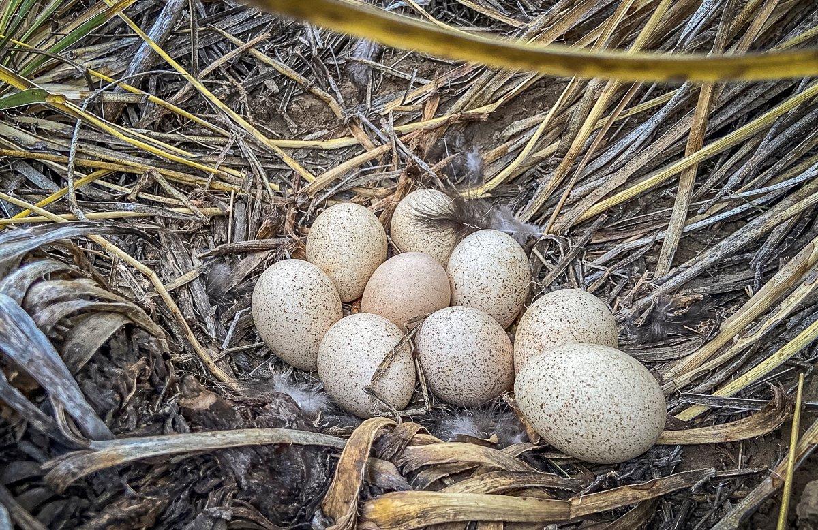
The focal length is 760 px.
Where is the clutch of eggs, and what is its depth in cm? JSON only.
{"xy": [459, 334], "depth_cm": 35.3}
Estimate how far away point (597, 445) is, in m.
0.31
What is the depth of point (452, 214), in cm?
40.5
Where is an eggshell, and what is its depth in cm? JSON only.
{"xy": [592, 402], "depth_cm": 30.8}
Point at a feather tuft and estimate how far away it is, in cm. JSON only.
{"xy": [470, 219], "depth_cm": 40.9}
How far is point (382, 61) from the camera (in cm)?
46.1
